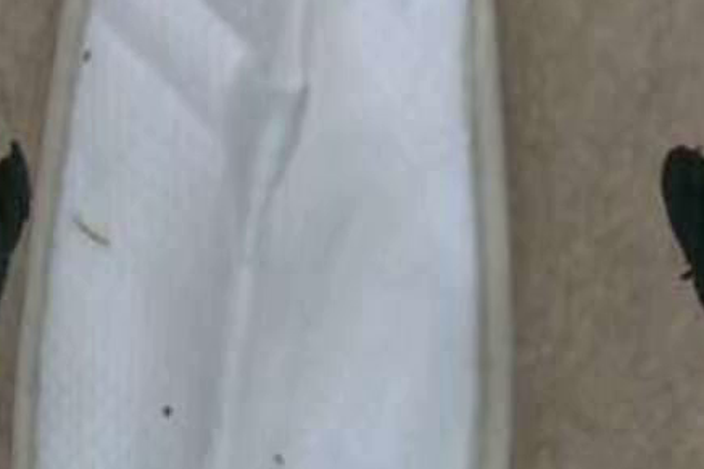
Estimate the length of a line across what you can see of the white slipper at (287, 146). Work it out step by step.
Actual size ≈ 11.3 cm
Edge pixels: (42, 146), (501, 146)
Size in pixels = 501 - 42 = 459 px
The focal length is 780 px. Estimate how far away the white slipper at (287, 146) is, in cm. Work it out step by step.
Depth = focal length * actual size / size in pixels = 780 * 11.3 / 459 = 19.2 cm
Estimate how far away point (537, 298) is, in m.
0.188
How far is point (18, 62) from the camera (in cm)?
21.6
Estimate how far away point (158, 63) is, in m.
0.186
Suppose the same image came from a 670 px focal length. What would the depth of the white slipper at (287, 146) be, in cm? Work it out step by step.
Depth = focal length * actual size / size in pixels = 670 * 11.3 / 459 = 16.5 cm
